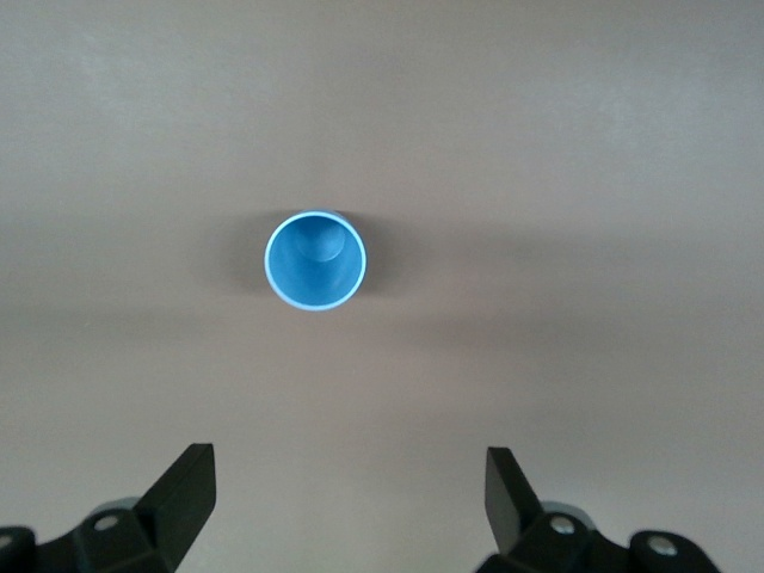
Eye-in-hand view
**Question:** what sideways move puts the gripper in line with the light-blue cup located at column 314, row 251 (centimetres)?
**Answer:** The lateral shift required before the jaws line up with the light-blue cup located at column 314, row 251 is 5.6 centimetres left.

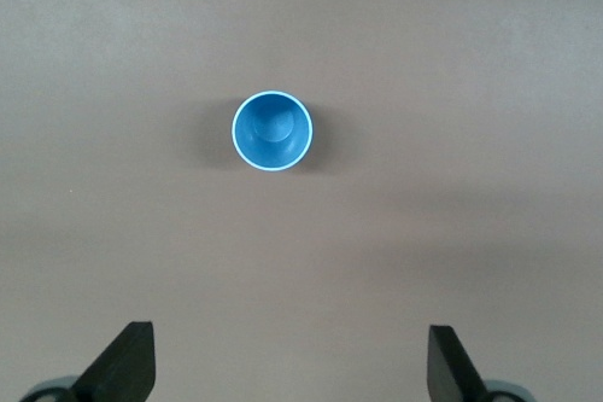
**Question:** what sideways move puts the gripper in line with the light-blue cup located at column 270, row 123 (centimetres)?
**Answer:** The lateral shift required before the jaws line up with the light-blue cup located at column 270, row 123 is 5.2 centimetres left.

